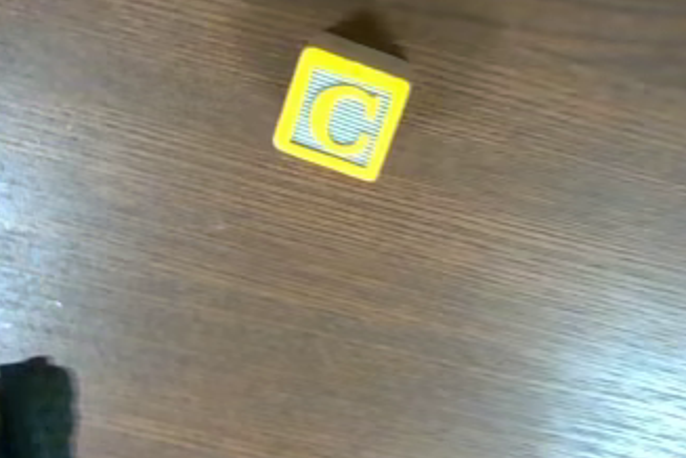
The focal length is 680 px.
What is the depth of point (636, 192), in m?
0.213
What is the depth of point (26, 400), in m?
0.084
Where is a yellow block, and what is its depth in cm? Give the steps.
Location: (349, 89)
Edge pixels: (289, 87), (397, 124)
Size in pixels = √((397 - 289)² + (124 - 87)²) = 114 px
True size ≈ 3.0 cm
Depth = focal length × true size / size in pixels = 680 × 3.0 / 114 = 17.9 cm
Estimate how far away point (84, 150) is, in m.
0.220
